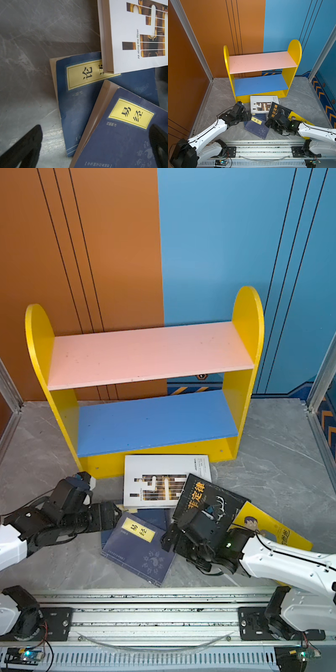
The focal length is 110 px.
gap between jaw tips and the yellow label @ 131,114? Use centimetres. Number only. 10.2
